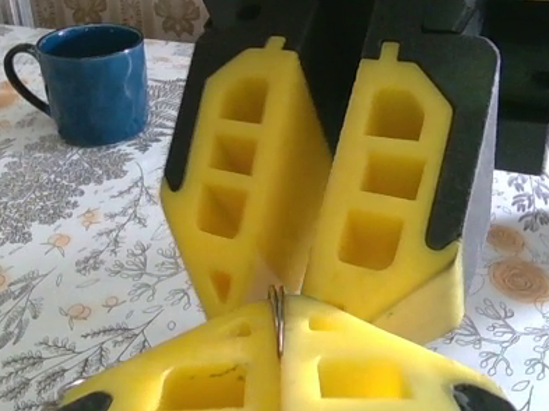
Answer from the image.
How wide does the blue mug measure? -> ~116 millimeters
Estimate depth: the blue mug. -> ~439 millimeters
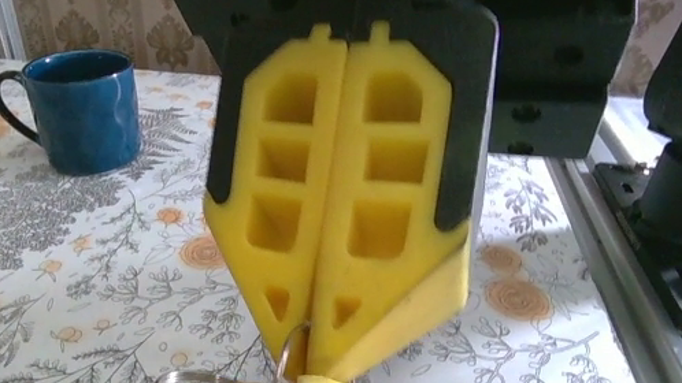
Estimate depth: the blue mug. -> ~419 millimeters
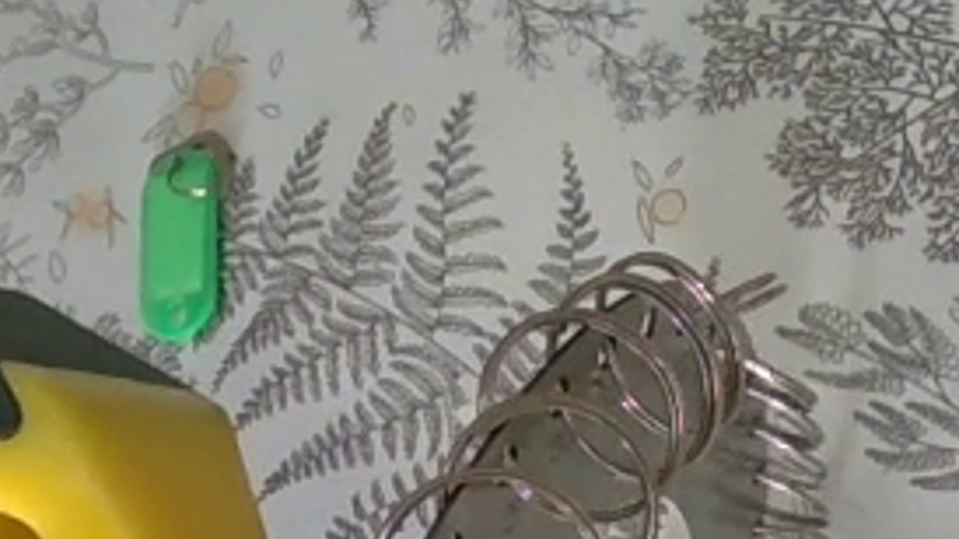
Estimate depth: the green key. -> ~323 millimeters
